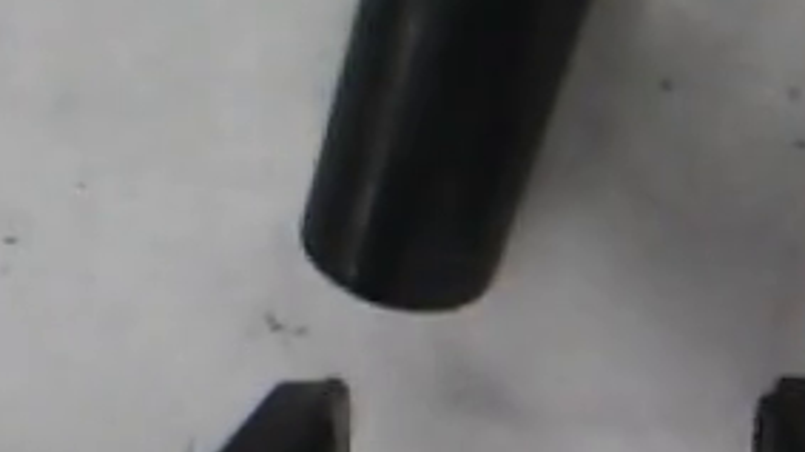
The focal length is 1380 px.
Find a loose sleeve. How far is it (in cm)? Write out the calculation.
Position in the image: (453, 89)
Opposite edges: (345, 62), (551, 118)
Span in pixels = √((551 − 345)² + (118 − 62)²) = 213 px
Actual span ≈ 1.8 cm
Depth = focal length × actual span ÷ span in pixels = 1380 × 1.8 ÷ 213 = 11.7 cm
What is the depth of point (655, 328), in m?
0.135
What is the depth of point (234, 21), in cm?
12.6
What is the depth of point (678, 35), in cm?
12.0
